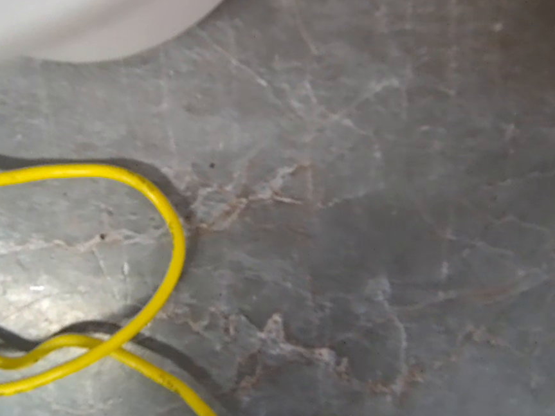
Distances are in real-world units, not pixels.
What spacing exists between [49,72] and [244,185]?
4.8cm

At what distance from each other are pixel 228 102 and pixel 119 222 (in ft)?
0.114

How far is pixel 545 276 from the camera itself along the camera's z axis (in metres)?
0.104

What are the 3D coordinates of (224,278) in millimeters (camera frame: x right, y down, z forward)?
(-12, 15, 98)

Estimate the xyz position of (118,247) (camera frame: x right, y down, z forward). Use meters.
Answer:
(-0.037, 0.008, 0.095)

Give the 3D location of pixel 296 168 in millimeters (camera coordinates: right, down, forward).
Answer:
(4, -8, 96)

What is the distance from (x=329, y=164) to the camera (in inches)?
3.79

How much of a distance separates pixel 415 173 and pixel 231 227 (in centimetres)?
4.1

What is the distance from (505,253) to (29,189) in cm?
10.7

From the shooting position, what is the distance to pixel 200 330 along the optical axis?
3.90 inches

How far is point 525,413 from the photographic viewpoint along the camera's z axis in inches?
4.29

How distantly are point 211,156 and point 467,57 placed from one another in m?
0.057

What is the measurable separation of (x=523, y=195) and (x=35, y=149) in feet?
0.352

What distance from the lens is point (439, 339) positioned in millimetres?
104

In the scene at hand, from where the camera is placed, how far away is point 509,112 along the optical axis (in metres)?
0.098

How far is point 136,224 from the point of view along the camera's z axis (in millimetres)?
94

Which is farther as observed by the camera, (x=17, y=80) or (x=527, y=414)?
(x=527, y=414)

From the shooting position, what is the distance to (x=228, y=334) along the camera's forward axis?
10.0 cm

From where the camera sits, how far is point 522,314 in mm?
105
